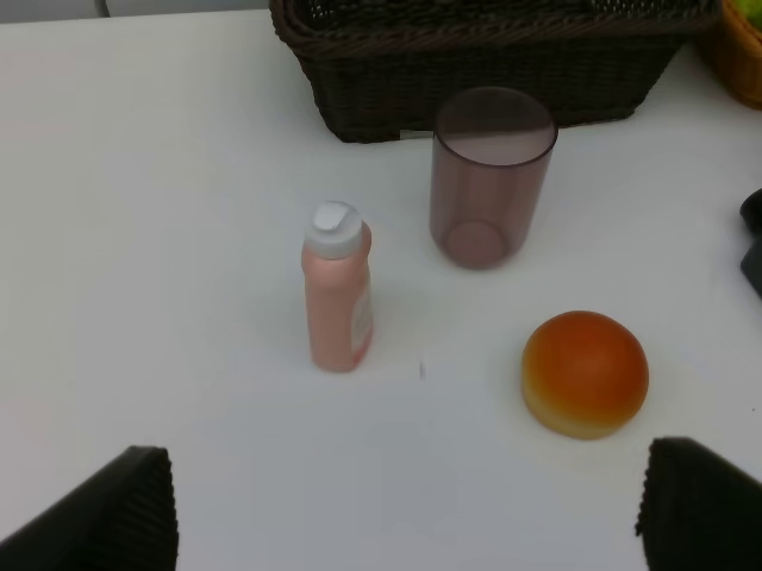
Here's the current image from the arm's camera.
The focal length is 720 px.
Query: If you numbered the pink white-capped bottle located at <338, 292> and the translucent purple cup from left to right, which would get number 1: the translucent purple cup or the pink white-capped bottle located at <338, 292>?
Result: the pink white-capped bottle
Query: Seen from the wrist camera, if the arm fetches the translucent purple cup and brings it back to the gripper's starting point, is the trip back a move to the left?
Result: yes
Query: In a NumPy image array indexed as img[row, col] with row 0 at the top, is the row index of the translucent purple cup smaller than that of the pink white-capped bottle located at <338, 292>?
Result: yes
